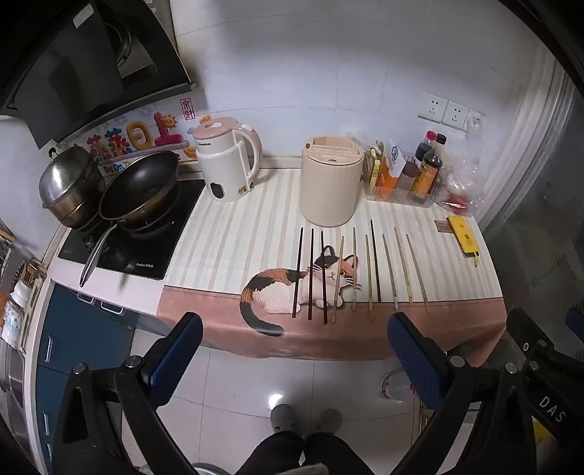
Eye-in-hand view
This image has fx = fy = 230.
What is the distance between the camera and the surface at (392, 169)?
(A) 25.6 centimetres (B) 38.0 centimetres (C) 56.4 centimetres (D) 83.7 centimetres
(C) 56.4 centimetres
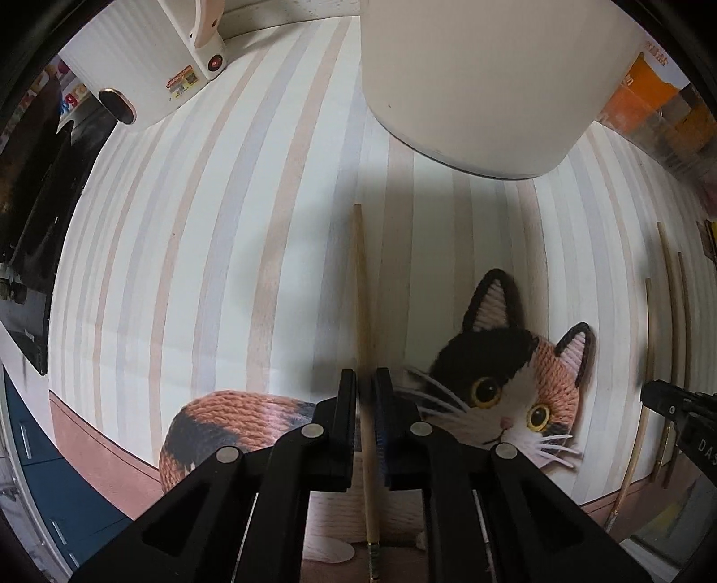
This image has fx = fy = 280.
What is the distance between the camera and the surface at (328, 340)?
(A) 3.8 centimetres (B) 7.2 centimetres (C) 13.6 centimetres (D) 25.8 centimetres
(C) 13.6 centimetres
